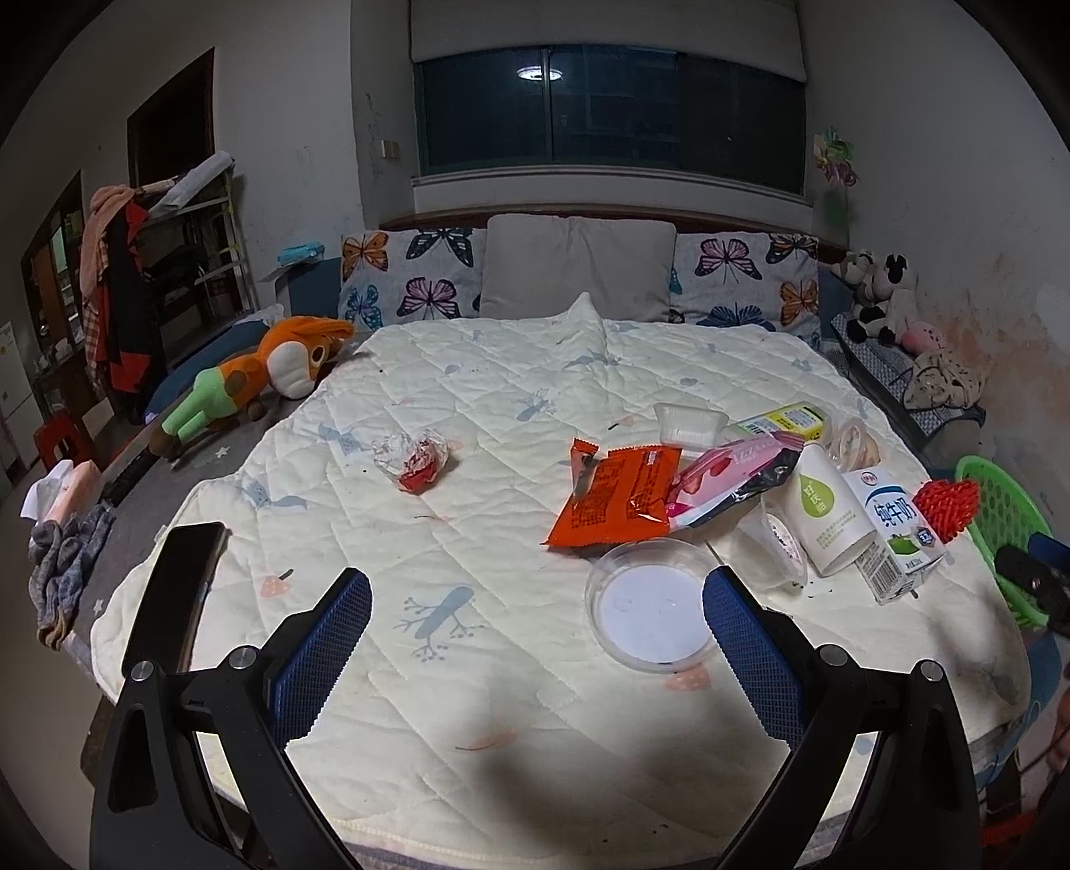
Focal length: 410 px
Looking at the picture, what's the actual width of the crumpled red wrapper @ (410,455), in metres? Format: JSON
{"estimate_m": 0.052}
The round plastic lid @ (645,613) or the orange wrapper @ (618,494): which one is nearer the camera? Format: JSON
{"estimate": "round plastic lid"}
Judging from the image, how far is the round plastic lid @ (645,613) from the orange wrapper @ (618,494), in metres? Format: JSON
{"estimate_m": 0.083}
